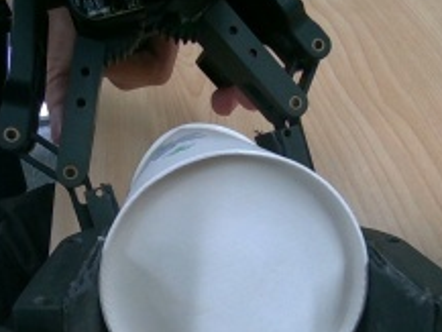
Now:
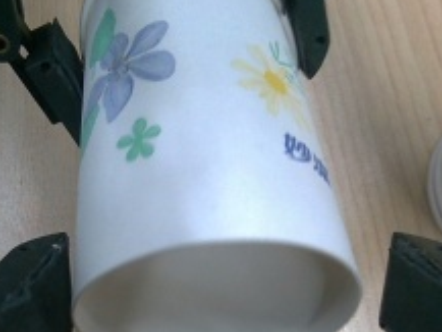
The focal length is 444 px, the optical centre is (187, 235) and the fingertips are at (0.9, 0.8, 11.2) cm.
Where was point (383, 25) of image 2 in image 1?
[388, 186]
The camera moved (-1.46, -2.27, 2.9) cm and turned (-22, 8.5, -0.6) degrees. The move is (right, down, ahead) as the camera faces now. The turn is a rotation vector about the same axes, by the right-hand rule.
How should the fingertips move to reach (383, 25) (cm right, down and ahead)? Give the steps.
In image 1: (388, 186)
Lens distortion: small
Without the rotation = (388, 186) rotated by (22, -8.5, 0.6) degrees = (333, 7)
Parallax in x = 333 - 383 = -50 px
Pixels from centre = 333 - 187 = 146 px
Depth = (focal length * move right - pixels from centre * move ahead) / parallax = (444 * (-1.46) - 146 * 2.9) / (-50) = (-648.24 - 423.4) / (-50) = -1071.64 / (-50) = 21.4 cm
Right of the camera: about 9.6 cm
Down from the camera: about -10.2 cm
Offset = (right, down, depth) - fingertips = (9.6, -10.2, 21.4) - (0.9, 0.8, 11.2) = (8.7, -11.0, 10.2) cm
Would the fingertips close on that exact spot? no
